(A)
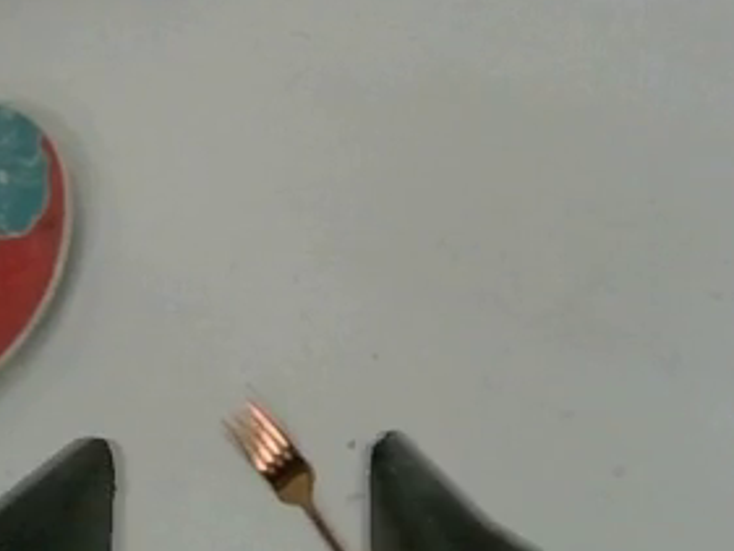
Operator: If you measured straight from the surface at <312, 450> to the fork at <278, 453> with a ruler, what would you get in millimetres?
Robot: 19 mm
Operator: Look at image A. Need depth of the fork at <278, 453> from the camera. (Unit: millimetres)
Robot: 533 mm
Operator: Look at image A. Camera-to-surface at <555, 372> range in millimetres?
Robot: 491 mm
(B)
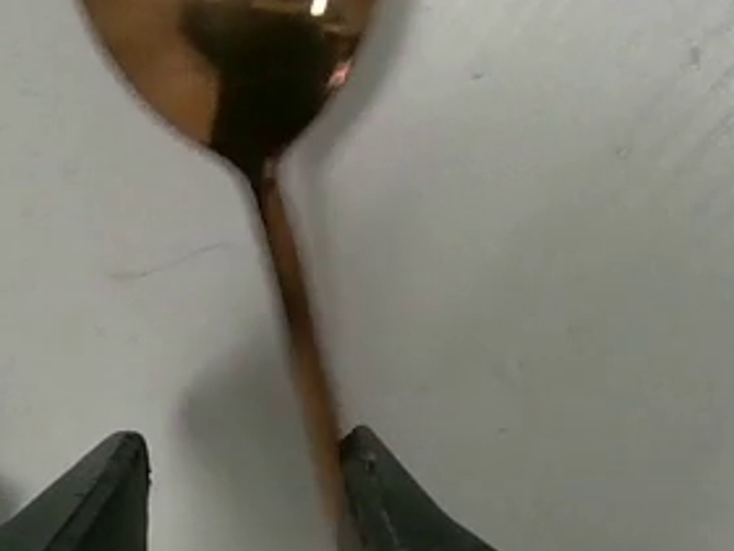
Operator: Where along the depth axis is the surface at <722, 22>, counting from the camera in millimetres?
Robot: 132 mm
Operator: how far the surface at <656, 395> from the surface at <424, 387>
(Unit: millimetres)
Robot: 34 mm
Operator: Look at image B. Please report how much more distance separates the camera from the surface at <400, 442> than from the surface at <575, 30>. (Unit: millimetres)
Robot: 29 mm
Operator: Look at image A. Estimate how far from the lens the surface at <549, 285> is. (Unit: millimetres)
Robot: 508 mm
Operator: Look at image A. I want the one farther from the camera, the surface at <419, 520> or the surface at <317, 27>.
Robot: The surface at <317, 27>
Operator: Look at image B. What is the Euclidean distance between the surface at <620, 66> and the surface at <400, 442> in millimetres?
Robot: 65 mm
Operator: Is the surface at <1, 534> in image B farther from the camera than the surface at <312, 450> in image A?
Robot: No
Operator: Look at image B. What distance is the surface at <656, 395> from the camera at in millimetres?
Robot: 155 mm
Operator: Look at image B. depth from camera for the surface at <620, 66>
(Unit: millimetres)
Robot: 135 mm
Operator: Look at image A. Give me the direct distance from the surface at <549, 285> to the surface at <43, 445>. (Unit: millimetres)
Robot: 305 mm
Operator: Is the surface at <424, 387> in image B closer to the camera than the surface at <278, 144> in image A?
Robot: Yes
